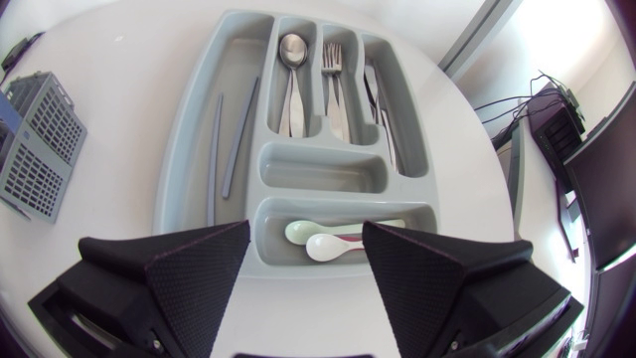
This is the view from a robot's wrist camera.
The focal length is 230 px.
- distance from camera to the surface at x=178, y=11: 14.0 inches
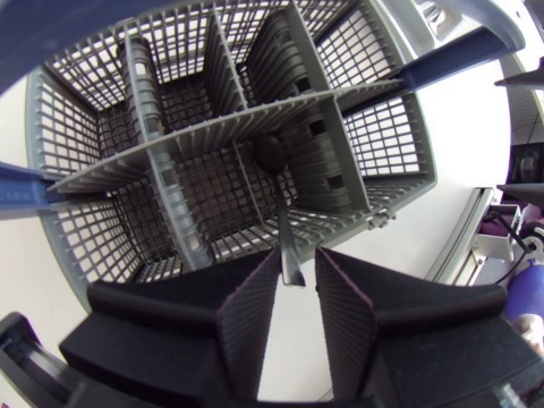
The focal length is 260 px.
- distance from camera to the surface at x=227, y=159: 8.6 inches
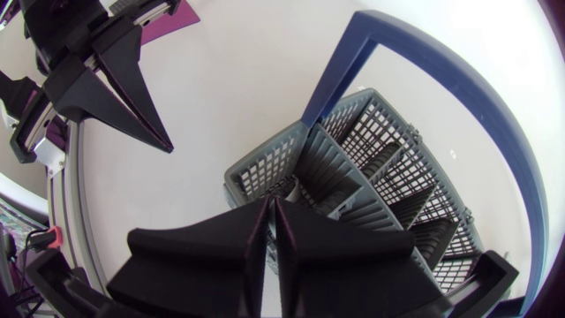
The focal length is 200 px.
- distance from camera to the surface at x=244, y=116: 11.2 inches
